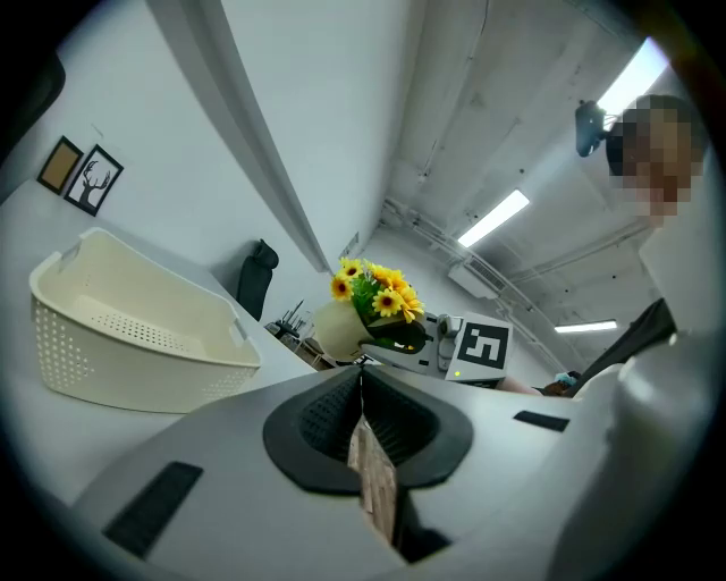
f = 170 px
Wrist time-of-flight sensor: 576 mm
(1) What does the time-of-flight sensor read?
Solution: 576 mm
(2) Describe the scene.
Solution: A wide fisheye view shows a pale surface with an off-white plastic basket on the left and yellow flowers in a cream pot near the middle. A black gripper is in the foreground, and a black-and-white square marker sits right of the flowers. Behind are white walls with framed pictures, a ceiling with strip lights, and a person with a blurred face at the upper right.
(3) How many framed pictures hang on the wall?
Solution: Two framed pictures.
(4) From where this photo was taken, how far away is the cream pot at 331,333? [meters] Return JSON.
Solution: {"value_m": 0.25}
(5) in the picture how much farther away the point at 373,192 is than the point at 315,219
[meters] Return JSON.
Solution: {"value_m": 0.74}
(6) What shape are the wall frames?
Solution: The frames on the wall are rectangular.
